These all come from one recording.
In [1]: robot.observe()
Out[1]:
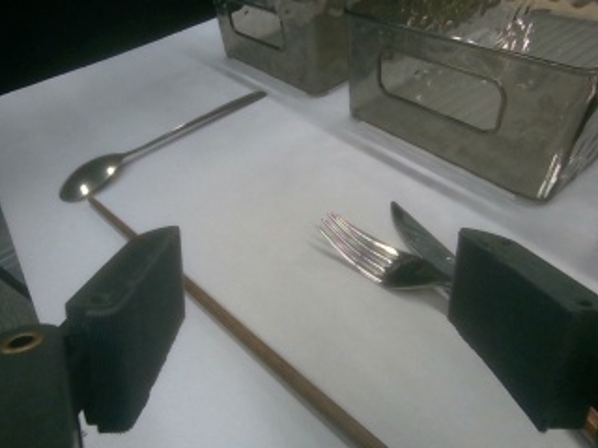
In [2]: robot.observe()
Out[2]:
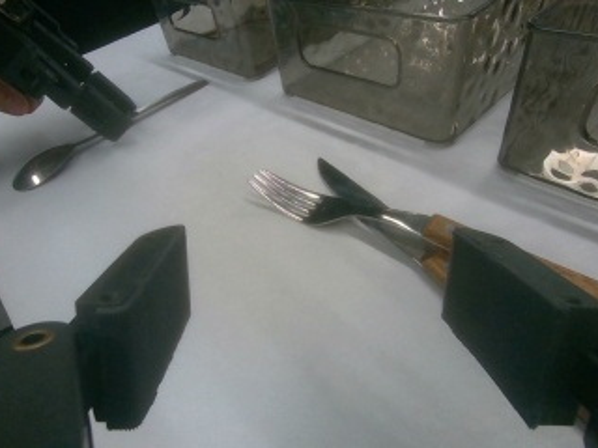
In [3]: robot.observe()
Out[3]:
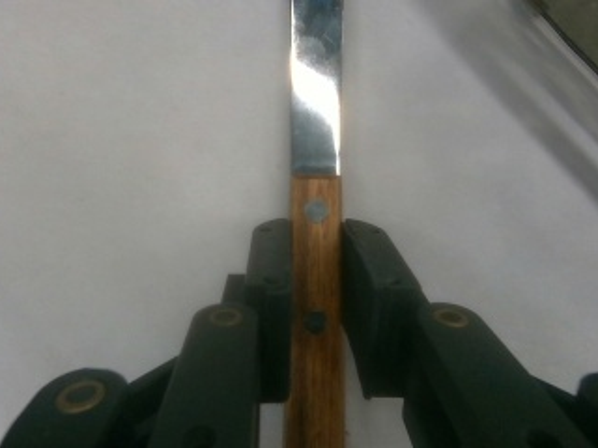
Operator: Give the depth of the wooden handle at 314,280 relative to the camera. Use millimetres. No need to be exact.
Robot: Approx. 87mm.
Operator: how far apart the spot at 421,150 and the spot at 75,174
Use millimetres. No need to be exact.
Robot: Approx. 102mm.
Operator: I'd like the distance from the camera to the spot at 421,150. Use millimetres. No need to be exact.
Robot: Approx. 119mm.
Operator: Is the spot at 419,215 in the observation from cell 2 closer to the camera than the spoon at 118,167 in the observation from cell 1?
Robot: Yes.
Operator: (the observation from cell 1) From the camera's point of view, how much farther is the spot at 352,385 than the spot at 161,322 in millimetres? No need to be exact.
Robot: Approx. 83mm.
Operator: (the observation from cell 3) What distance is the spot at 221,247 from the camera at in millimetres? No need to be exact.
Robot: Approx. 116mm.
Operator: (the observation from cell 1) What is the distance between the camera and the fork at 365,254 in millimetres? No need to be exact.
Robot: Approx. 216mm.
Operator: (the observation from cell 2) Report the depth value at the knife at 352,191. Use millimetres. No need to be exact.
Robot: Approx. 234mm.
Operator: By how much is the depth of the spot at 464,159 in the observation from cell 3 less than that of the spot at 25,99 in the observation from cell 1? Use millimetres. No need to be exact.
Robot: 281mm.
